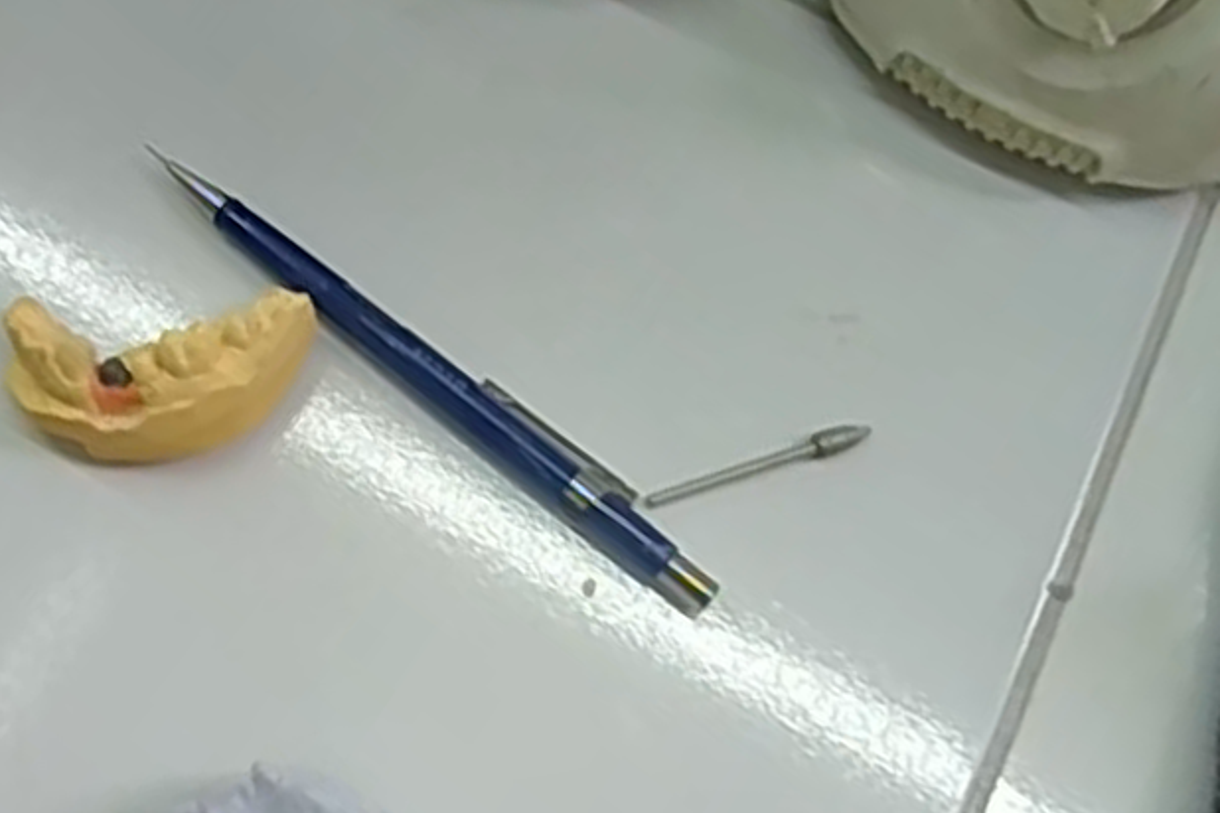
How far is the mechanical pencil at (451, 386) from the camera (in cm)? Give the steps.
Edge pixels: (152, 149), (714, 599)
Real size across the view ≈ 14.0 cm
Size in pixels = √((714 - 152)² + (599 - 149)²) = 720 px
Focal length ≈ 1340 px
Distance from the camera = focal length × real size / size in pixels = 1340 × 14.0 / 720 = 26.1 cm
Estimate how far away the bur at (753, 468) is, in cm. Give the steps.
Edge pixels: (646, 510), (869, 427)
Real size across the view ≈ 4.6 cm
Size in pixels = √((869 - 646)² + (510 - 427)²) = 238 px
Distance from the camera = focal length × real size / size in pixels = 1340 × 4.6 / 238 = 25.9 cm
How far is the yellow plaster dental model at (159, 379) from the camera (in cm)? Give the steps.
Edge pixels: (5, 371), (305, 361)
Real size across the view ≈ 5.5 cm
Size in pixels = √((305 - 5)² + (371 - 361)²) = 300 px
Distance from the camera = focal length × real size / size in pixels = 1340 × 5.5 / 300 = 24.6 cm
